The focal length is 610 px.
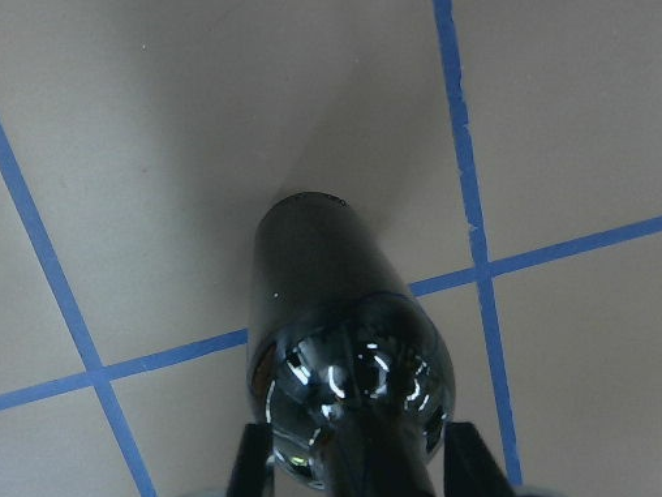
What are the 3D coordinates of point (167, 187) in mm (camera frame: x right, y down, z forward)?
(-89, -33, 329)

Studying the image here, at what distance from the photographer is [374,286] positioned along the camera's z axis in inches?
8.14

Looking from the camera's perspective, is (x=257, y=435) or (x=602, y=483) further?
(x=602, y=483)

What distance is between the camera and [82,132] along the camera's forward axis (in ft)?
1.028

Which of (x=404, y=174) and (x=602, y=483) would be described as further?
(x=602, y=483)

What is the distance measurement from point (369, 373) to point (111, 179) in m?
0.209

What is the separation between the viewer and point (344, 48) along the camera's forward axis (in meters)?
0.314

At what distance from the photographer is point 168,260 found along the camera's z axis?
1.127ft

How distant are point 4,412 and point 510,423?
321 mm

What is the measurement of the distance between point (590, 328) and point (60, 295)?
0.324m

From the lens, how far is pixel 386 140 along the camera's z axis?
334 millimetres

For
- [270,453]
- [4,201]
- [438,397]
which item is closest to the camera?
[270,453]

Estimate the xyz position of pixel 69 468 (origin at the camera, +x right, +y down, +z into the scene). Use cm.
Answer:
(-16.6, 14.0, 38.4)

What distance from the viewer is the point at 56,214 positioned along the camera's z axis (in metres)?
0.327

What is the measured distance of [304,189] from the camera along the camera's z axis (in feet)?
1.112

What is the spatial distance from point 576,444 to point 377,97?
277 mm

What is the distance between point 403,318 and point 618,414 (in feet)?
0.983

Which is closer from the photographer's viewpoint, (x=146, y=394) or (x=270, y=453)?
(x=270, y=453)

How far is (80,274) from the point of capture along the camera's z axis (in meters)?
0.340

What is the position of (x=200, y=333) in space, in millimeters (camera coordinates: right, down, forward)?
(-78, 50, 362)

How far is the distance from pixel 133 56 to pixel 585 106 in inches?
9.62

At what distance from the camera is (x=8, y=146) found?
311mm

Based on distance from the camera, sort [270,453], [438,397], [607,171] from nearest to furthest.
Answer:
[270,453] < [438,397] < [607,171]
